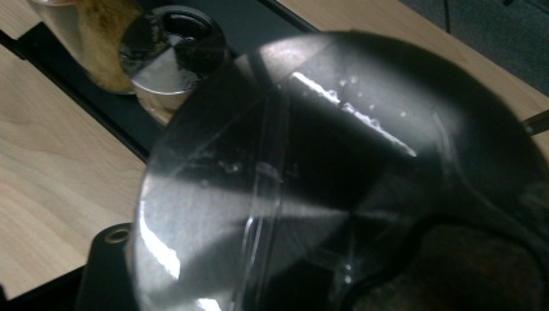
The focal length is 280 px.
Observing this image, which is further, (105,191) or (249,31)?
(249,31)

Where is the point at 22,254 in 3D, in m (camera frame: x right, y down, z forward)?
(-0.207, 0.082, 0.231)

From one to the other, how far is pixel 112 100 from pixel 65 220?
0.118m

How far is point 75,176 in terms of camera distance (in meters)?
0.252

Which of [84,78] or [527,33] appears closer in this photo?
[84,78]

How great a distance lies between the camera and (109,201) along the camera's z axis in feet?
0.810

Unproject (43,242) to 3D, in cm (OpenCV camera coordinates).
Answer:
(-19.4, 7.4, 23.4)

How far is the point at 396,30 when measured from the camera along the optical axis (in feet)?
1.066

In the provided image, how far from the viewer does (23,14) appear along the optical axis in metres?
0.302

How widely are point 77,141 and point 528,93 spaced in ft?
1.547

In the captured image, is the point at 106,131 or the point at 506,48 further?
the point at 506,48

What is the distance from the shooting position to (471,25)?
1351 millimetres

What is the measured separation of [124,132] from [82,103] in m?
0.054

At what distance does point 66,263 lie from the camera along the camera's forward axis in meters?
0.230

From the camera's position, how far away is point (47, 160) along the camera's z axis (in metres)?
0.255

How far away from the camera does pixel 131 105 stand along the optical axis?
0.277 meters

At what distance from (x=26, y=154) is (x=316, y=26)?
0.319 metres
